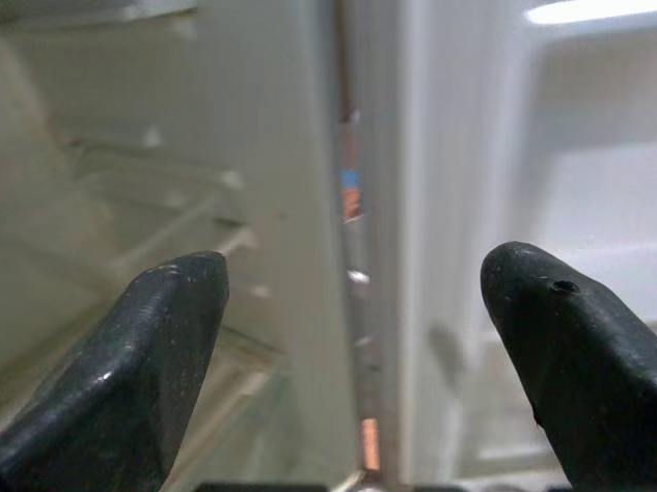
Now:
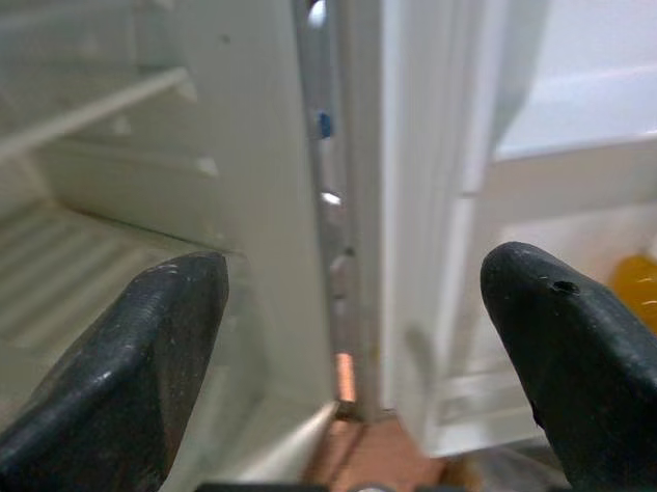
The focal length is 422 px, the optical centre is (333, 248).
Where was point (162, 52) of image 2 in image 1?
[229, 215]
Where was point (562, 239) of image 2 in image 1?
hidden
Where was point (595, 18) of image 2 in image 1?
[578, 223]
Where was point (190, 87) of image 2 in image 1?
[250, 240]
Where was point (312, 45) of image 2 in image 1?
[346, 233]
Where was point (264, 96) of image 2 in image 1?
[307, 256]
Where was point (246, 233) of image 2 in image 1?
[289, 339]
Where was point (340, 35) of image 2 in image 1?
[368, 233]
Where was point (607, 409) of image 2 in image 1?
on the gripper
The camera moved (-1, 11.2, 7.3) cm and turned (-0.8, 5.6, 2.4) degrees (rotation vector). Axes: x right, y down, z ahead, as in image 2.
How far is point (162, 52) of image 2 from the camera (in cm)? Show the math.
Same point in image 1: (229, 215)
Lens distortion: small
Without the rotation = (229, 215) rotated by (0.8, -5.6, -2.4) degrees = (182, 213)
Disparity in y = 213 - 52 = 161 px
Pixels from centre = 213 - 248 = -35 px
Depth = (focal length × move down - pixels from centre × move ahead) / disparity = (422 × 11.2 - (-35) × 7.3) / 161 = (4726.4 - (-255.5)) / 161 = 4981.9 / 161 = 30.9 cm
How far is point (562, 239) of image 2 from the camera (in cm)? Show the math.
Same point in image 1: hidden, so can't triangulate
Estimated depth ≈ 37.4 cm
